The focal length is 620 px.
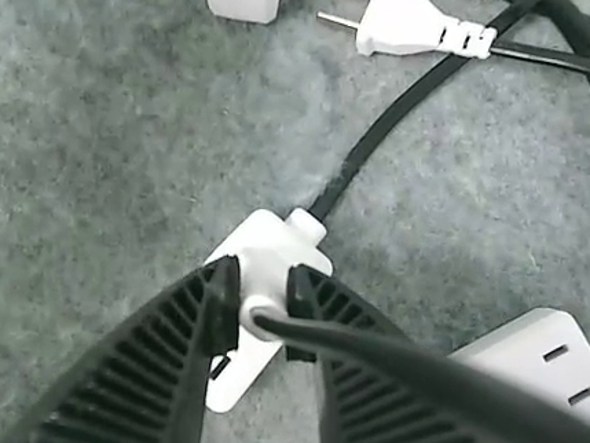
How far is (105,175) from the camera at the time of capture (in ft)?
0.613

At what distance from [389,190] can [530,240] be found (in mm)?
44

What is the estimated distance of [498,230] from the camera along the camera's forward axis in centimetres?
18.5

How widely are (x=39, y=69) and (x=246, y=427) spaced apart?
12.4 centimetres

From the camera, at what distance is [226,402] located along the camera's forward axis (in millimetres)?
159

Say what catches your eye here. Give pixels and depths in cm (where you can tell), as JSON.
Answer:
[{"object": "two-prong plug", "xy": [255, 319]}, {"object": "free socket", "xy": [541, 363], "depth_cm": 16.2}, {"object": "small white outlet socket", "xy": [272, 249], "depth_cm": 16.4}]

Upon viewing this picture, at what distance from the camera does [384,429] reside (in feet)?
0.289

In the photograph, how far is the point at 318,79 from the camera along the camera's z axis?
0.624 feet

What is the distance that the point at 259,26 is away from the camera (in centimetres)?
19.2

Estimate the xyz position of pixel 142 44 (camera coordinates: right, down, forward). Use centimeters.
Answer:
(-4.8, -5.5, 19.1)

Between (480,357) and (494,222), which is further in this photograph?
(494,222)

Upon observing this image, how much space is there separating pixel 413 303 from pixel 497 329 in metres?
0.025

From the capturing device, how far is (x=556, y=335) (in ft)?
0.533

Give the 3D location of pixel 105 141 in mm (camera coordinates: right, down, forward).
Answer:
(-57, -24, 188)

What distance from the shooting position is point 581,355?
162mm

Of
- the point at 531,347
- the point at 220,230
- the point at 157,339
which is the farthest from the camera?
the point at 220,230

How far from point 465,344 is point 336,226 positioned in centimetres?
5.0

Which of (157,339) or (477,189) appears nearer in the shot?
(157,339)
